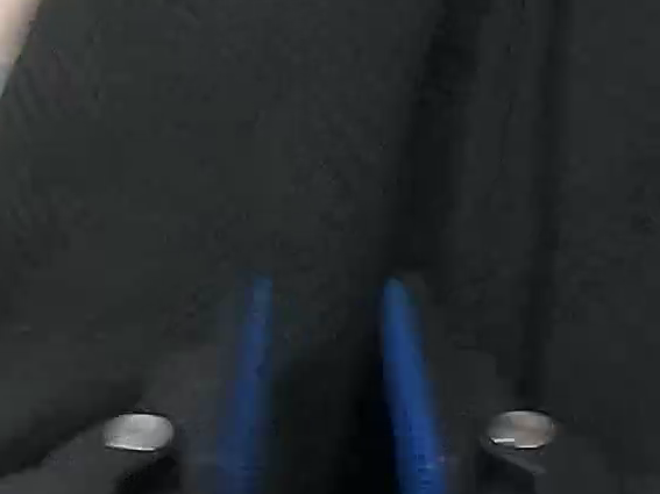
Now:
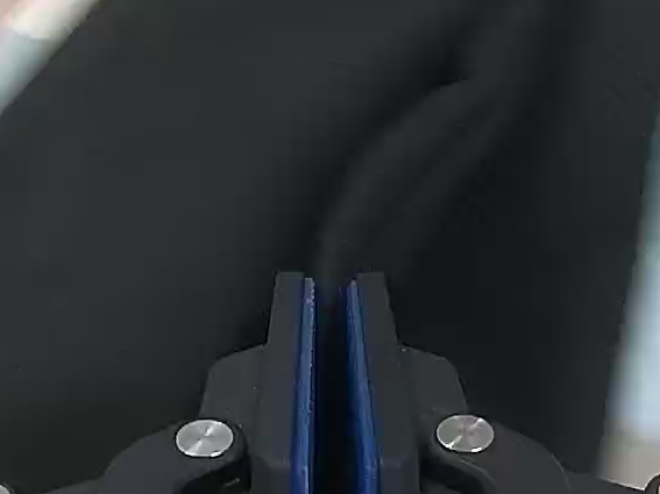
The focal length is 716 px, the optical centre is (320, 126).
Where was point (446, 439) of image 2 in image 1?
on the gripper
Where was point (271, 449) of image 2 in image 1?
on the gripper
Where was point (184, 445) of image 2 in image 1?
on the gripper
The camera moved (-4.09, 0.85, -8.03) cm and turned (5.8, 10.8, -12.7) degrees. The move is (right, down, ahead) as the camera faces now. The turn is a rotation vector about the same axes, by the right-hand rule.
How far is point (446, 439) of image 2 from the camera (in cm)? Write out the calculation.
Match in image 1: it moves with the camera, so can't triangulate
Estimated depth ≈ 7.6 cm
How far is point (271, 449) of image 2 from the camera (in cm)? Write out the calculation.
Match in image 1: it moves with the camera, so can't triangulate
Estimated depth ≈ 7.7 cm
